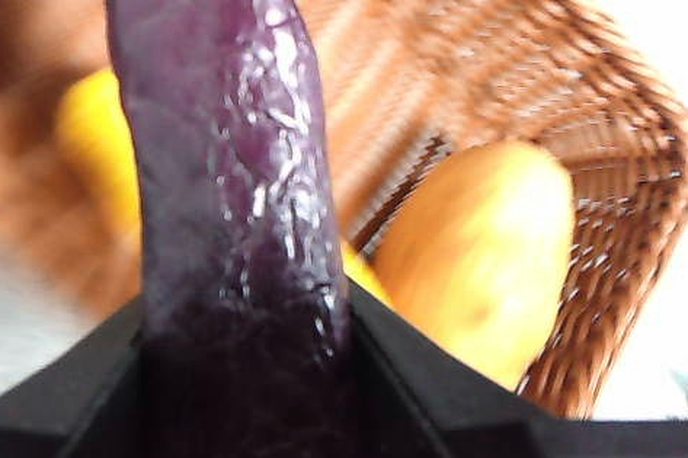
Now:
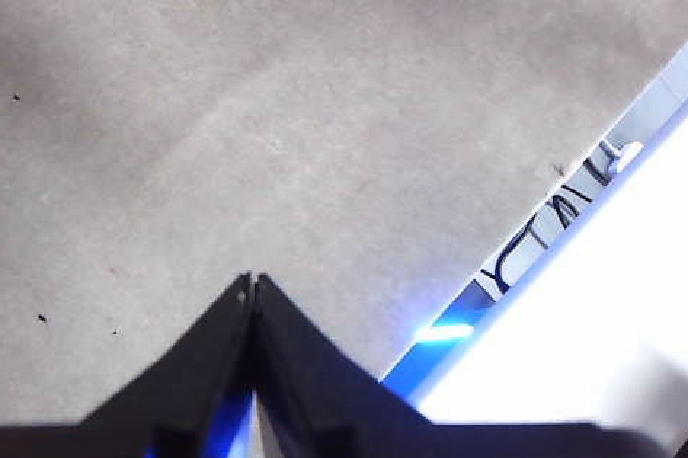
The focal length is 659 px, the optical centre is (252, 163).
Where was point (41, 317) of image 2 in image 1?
out of view
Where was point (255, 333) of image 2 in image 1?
on the gripper
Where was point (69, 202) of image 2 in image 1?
out of view
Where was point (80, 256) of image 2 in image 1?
out of view
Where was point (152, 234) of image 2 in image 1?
out of view
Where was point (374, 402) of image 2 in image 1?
on the gripper
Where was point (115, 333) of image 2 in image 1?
out of view
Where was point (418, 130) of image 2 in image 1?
out of view
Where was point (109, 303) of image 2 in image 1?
out of view
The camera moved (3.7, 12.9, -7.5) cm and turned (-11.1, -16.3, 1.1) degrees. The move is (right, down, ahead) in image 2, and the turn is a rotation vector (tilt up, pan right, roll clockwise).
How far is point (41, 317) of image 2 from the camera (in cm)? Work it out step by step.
Same point in image 1: out of view, so can't triangulate
Depth ≈ 35.4 cm
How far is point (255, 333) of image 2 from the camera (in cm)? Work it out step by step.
Same point in image 1: it moves with the camera, so can't triangulate
Depth ≈ 11.2 cm
